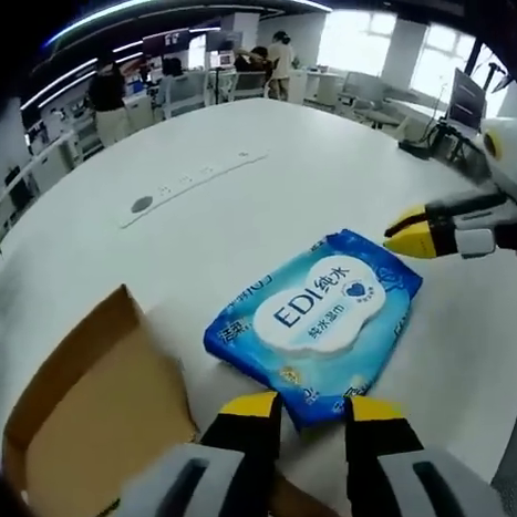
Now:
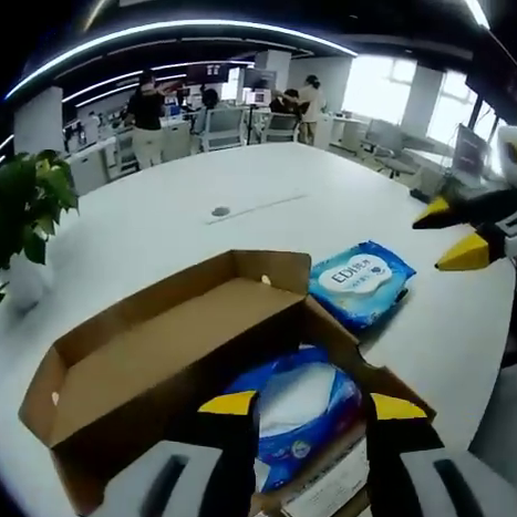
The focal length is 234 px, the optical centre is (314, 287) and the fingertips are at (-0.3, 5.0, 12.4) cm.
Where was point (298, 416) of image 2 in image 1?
out of view
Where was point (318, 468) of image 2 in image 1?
out of view
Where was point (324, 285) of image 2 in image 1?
[261, 334]
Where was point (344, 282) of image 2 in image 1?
[297, 326]
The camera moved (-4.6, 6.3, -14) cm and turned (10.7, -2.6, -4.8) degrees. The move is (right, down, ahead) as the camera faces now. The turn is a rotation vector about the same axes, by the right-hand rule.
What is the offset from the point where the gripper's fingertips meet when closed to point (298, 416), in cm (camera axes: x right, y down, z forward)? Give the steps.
Match in image 1: out of view, so can't triangulate
Depth by eye ~ 16.2 cm
Right of the camera ~ -1.2 cm
Down from the camera ~ 10.0 cm
Offset = (right, down, depth) - fingertips = (-1.2, 10.0, 16.2) - (-0.3, 5.0, 12.4) = (-0.9, 5.0, 3.8) cm
Between the fingers? no
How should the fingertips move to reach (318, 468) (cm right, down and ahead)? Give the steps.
Match in image 1: out of view, so can't triangulate
Depth by eye ~ 13.9 cm
Right of the camera ~ 0.3 cm
Down from the camera ~ 13.8 cm
Offset = (right, down, depth) - fingertips = (0.3, 13.8, 13.9) - (-0.3, 5.0, 12.4) = (0.6, 8.8, 1.5) cm
Between the fingers? no
